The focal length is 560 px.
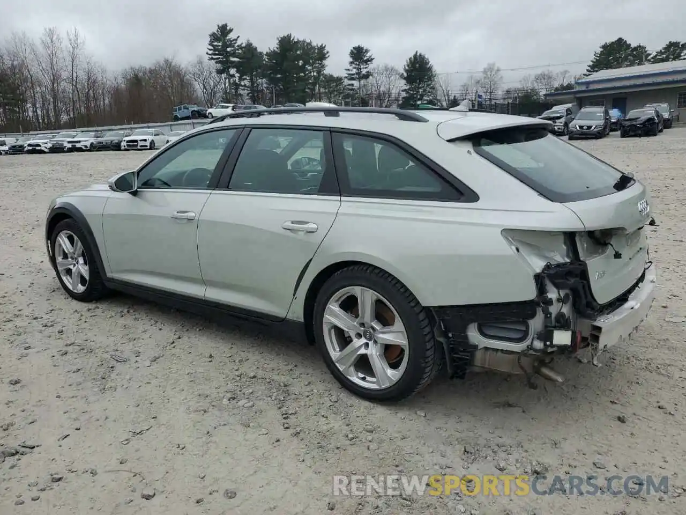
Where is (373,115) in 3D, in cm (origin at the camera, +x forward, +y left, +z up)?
(347, -19, 88)

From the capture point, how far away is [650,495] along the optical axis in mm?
2484

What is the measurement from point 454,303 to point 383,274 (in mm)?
426

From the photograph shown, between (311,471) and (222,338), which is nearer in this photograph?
(311,471)

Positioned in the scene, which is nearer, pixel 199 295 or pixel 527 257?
pixel 527 257

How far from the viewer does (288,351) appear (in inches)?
159

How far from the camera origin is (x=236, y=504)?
2498 millimetres

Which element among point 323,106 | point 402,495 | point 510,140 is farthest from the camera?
point 323,106

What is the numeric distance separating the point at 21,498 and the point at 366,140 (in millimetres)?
2529

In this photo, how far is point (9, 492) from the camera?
2.59m

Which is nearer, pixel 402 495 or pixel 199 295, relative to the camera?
pixel 402 495

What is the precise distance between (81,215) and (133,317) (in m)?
0.98

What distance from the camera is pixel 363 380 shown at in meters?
3.30

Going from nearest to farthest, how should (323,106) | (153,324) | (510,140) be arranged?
1. (510,140)
2. (323,106)
3. (153,324)

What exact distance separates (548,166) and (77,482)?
9.47ft

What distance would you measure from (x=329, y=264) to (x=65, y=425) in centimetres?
173

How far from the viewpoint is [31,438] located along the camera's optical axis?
3.00 metres

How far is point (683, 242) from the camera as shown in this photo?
21.4 feet

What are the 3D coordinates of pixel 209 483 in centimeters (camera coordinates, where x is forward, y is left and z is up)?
(263, 63, -106)

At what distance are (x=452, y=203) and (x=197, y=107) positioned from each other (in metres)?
57.5

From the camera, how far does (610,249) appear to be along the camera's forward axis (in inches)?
113

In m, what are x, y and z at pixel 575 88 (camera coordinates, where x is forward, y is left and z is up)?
(57.41, -23.97, 17.40)

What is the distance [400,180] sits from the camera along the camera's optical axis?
3.13 metres
